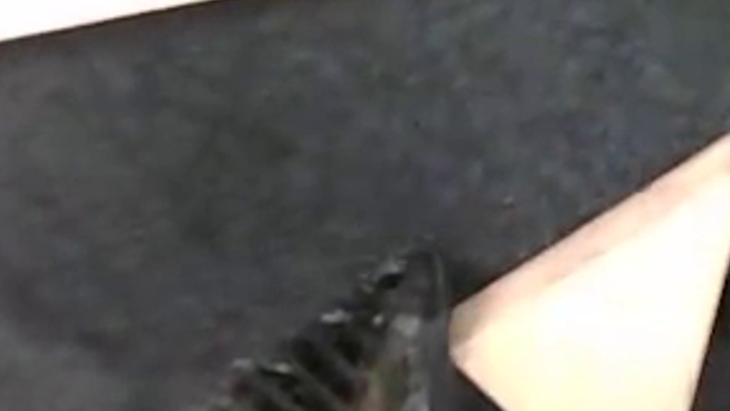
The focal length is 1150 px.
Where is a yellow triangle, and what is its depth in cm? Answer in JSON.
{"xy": [589, 341], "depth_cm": 12.2}
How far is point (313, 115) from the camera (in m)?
0.111
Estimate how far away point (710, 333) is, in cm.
12.5
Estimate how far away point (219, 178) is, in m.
0.114
